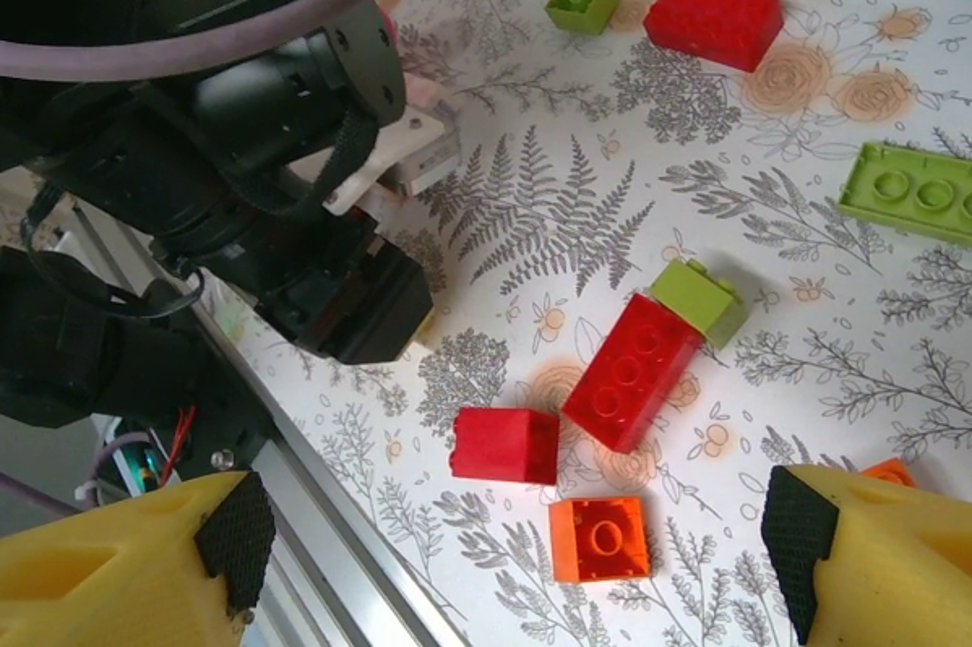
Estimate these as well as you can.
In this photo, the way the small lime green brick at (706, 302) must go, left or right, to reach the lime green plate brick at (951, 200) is right.
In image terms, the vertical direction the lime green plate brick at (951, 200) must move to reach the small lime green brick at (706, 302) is down.
